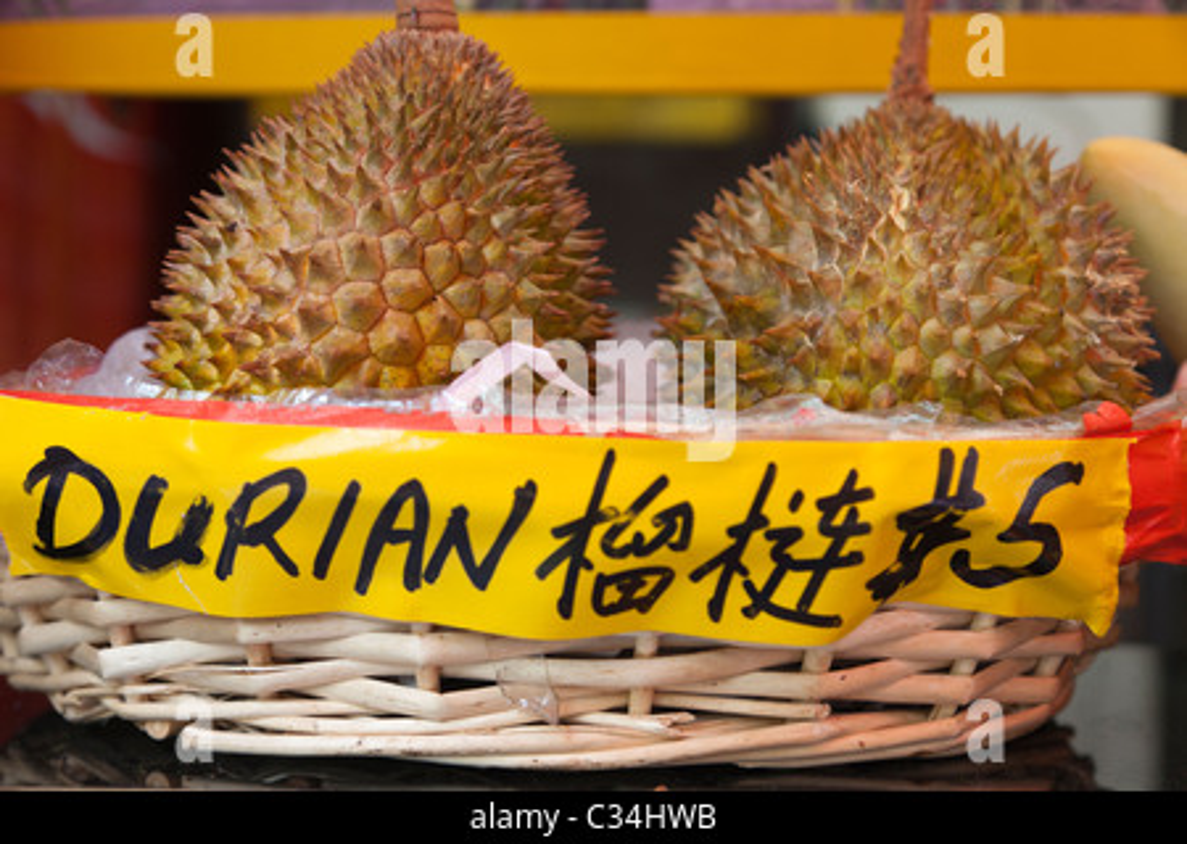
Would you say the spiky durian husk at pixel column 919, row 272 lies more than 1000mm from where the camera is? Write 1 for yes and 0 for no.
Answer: 0
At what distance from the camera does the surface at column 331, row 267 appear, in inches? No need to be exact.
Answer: 26
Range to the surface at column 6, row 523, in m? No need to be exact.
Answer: 0.66
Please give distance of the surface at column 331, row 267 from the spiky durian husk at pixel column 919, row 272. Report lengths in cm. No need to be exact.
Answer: 21
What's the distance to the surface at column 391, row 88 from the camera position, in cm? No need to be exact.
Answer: 72
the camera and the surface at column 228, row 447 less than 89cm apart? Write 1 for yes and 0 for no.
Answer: 1
